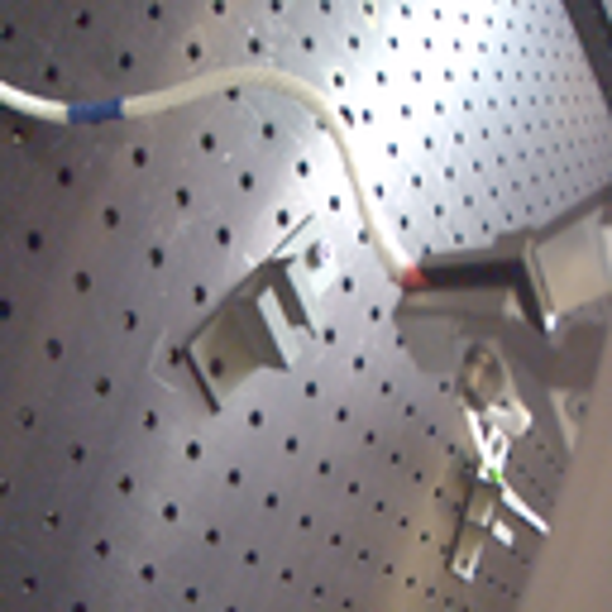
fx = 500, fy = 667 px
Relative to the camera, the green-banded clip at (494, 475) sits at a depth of 352 millimeters.
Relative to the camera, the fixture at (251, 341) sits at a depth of 239 millimeters.
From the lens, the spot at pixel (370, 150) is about 288 millimeters away.
